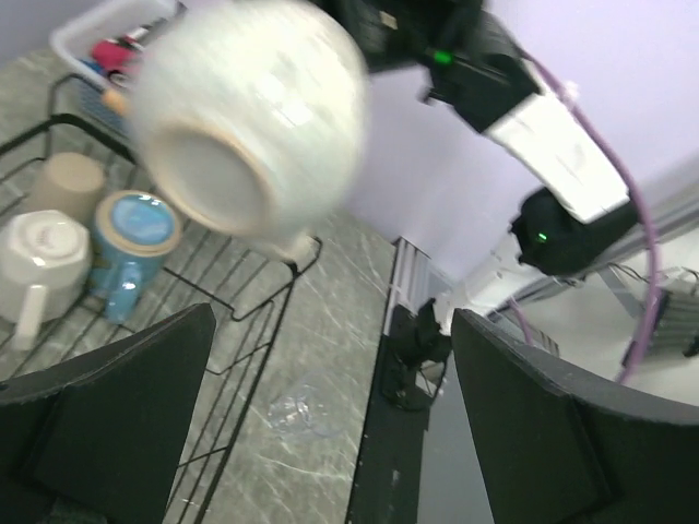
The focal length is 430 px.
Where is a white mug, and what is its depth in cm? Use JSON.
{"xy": [248, 93], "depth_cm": 14.0}
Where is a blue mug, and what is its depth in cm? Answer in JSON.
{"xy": [137, 229], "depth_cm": 43.7}
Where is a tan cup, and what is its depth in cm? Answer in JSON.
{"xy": [69, 186], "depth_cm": 42.7}
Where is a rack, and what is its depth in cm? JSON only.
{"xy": [246, 288], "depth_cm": 65.5}
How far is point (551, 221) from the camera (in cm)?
46.5
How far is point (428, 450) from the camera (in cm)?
70.8
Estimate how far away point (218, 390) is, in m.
0.551
